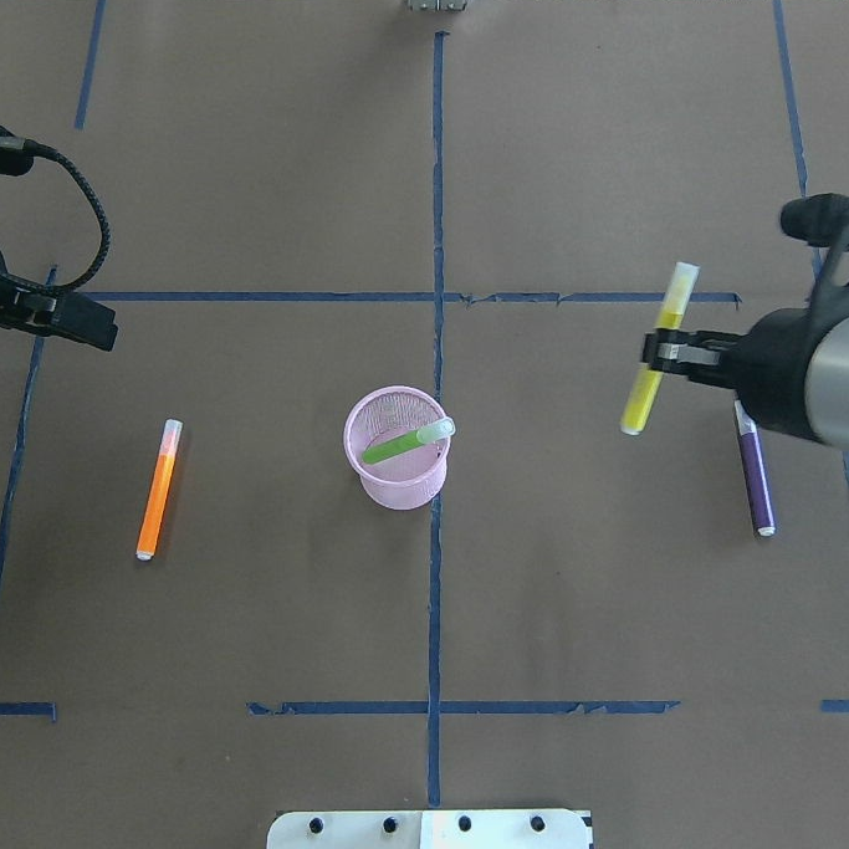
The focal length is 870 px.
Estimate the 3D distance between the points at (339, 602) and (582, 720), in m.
0.24
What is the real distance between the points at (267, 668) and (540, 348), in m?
0.40
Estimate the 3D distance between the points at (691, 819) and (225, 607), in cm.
44.3
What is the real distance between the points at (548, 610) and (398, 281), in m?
0.36
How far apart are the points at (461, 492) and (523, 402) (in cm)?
11.0
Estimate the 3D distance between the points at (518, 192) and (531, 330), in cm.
16.3
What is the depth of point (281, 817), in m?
0.71
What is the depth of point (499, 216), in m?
0.93
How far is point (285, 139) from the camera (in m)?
0.97
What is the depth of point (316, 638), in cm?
77.7
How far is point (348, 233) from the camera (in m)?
0.93
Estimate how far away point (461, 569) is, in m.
0.79
